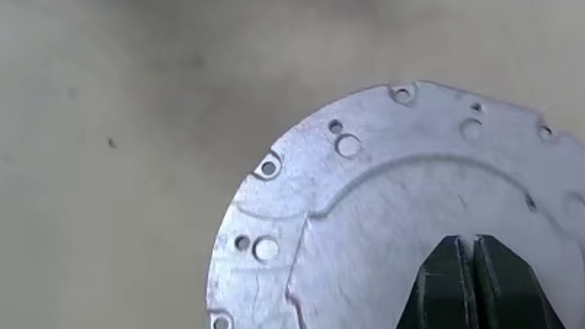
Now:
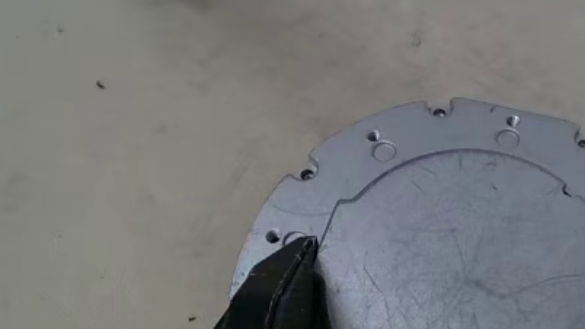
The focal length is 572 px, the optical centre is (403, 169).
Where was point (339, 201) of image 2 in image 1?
moved
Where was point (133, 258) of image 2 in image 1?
[192, 321]
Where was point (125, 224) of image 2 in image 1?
[182, 291]
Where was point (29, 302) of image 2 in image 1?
out of view
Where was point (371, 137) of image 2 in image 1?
moved
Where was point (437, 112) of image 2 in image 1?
moved
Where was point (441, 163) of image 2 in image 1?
moved
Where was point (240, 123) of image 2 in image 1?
hidden
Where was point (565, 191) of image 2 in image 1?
moved
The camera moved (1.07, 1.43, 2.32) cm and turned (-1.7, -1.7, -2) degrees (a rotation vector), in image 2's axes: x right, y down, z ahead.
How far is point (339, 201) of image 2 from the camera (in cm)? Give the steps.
In image 1: it moved, so can't triangulate
Depth ≈ 10.6 cm
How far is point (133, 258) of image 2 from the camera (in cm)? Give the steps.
In image 1: (192, 321)
Lens distortion: small
Corrected for the turn = (192, 321) rotated by (1.7, 1.7, 2) degrees = (208, 294)
Shift in x = 208 - 133 = 75 px
Pixels from centre = 208 - 403 = -195 px
Depth = (focal length × move right - pixels from centre × move ahead) / shift = (572 × 1.07 - (-195) × 2.32) / 75 = (612.04 - (-452.4)) / 75 = 1064.44 / 75 = 14.2 cm
